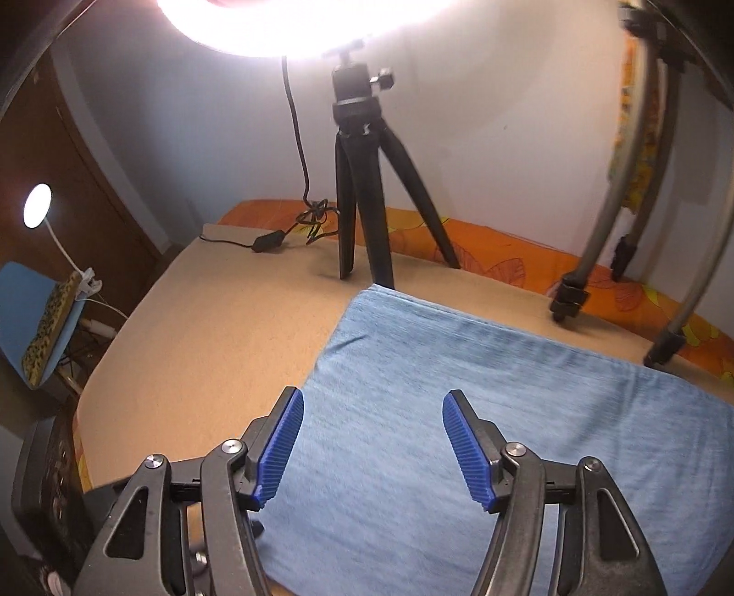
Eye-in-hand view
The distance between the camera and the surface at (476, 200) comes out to 28.9 centimeters.
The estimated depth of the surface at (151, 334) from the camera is 34.2 centimeters.
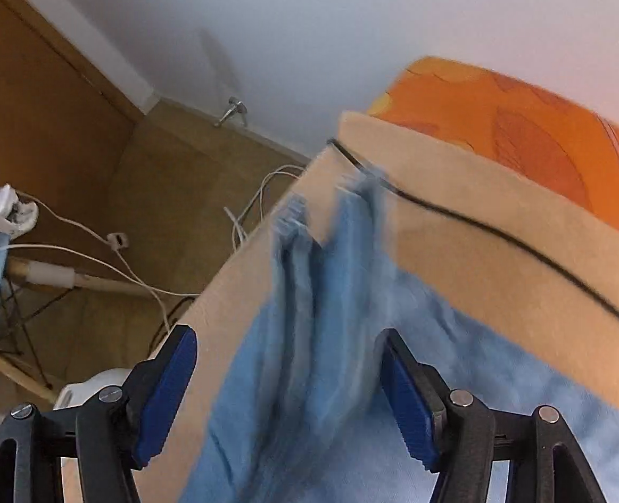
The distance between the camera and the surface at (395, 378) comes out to 9.2 centimeters.
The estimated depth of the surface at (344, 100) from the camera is 39.9 centimeters.
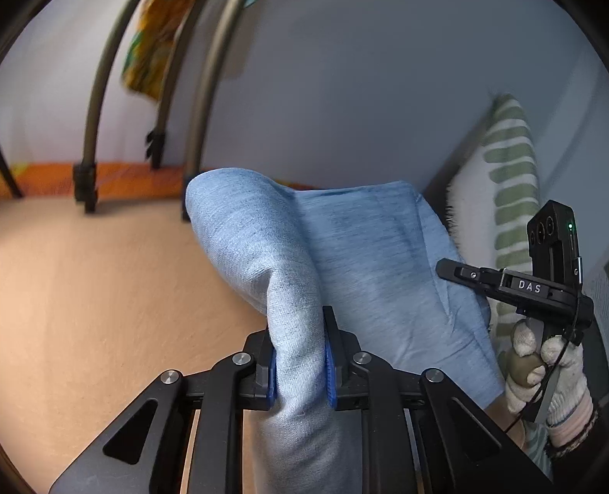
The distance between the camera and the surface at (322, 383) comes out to 8.2 centimeters.
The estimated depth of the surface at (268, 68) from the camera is 20.3 centimeters.
